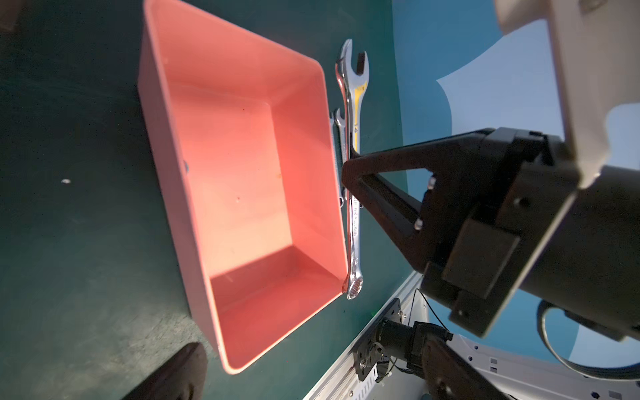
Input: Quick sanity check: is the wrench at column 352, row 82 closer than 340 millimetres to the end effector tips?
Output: yes
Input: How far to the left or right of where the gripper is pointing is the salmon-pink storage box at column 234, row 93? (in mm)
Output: left: 89 millimetres
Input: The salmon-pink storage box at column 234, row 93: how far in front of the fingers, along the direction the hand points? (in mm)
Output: roughly 204 millimetres
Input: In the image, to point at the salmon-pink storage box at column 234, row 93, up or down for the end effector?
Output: up
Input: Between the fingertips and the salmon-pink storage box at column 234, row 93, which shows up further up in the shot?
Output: the salmon-pink storage box at column 234, row 93
